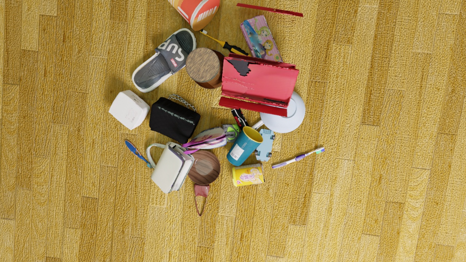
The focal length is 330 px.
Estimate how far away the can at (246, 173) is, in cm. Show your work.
Endpoints: (232, 177), (263, 172)
Physical size ~ 10.5 cm
Size in the image = sqrt((263 - 232)**2 + (177 - 172)**2) = 31 px
Distance = focal length * physical size / size in the image = 330 * 10.5 / 31 = 111.8 cm
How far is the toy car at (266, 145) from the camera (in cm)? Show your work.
Endpoints: (268, 129), (261, 161)
Physical size ~ 11.0 cm
Size in the image = sqrt((268 - 261)**2 + (161 - 129)**2) = 33 px
Distance = focal length * physical size / size in the image = 330 * 11.0 / 33 = 110.0 cm
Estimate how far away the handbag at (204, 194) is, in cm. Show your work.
Endpoints: (201, 185), (201, 216)
Physical size ~ 10.9 cm
Size in the image = 216 - 185 = 31 px
Distance = focal length * physical size / size in the image = 330 * 10.9 / 31 = 116.0 cm
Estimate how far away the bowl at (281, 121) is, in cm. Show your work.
Endpoints: (265, 126), (303, 101)
Physical size ~ 14.5 cm
Size in the image = sqrt((303 - 265)**2 + (126 - 101)**2) = 45 px
Distance = focal length * physical size / size in the image = 330 * 14.5 / 45 = 106.3 cm
